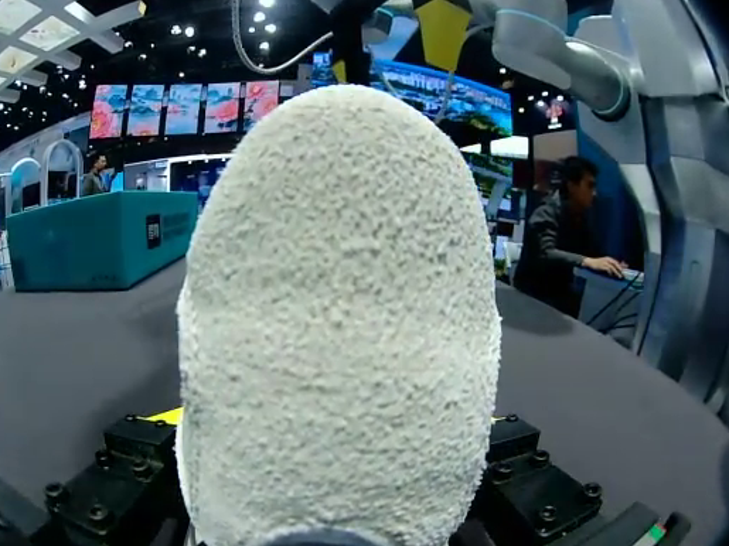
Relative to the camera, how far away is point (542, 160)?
3629 millimetres

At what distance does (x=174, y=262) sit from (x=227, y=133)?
5003 mm

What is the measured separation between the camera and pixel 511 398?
0.570ft

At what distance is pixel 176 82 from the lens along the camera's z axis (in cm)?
372.4

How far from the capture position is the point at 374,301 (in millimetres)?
51

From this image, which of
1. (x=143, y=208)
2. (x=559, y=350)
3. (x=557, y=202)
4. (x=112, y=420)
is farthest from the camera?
(x=557, y=202)

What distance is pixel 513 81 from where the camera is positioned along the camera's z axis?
3.495 meters

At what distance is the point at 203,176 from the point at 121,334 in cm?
521.4

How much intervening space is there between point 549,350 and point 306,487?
11.26 inches

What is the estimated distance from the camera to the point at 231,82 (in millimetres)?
4134

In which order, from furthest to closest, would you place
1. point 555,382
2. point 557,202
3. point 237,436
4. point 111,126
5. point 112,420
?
1. point 111,126
2. point 557,202
3. point 555,382
4. point 112,420
5. point 237,436

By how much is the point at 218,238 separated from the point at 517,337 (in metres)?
0.300

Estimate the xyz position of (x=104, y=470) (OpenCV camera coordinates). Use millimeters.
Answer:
(-59, 45, 37)

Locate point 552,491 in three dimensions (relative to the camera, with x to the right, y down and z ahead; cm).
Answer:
(4.4, 4.6, 4.3)

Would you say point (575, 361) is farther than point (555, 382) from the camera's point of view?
Yes

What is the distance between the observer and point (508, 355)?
0.237 meters

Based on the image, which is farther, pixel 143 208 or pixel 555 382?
pixel 143 208

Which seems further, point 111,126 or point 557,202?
point 111,126

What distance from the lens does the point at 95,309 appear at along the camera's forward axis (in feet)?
0.815

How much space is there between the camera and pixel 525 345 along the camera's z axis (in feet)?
0.837

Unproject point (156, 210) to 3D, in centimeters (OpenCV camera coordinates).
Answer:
(-34.5, -11.4, 40.9)

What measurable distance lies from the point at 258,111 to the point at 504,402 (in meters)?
5.575
